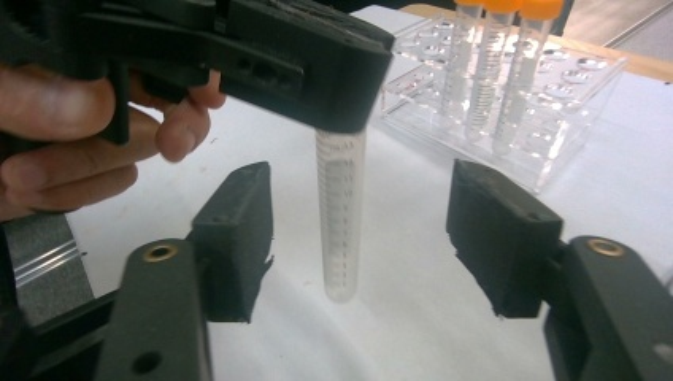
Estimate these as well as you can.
The spot at pixel (592,26) has a depth from the camera of 204.7 cm.
Relative to the camera, the spot at pixel (578,135) is deeper than the spot at pixel (503,269) by 17.0 cm.
Relative to the camera, the spot at pixel (516,97) sits at a depth of 22.7 cm.
The z-distance from the camera to the spot at pixel (167,189) is 28.1 cm.
A straight line from the spot at pixel (503,269) to the spot at pixel (578,135) would be 22.8 cm long.
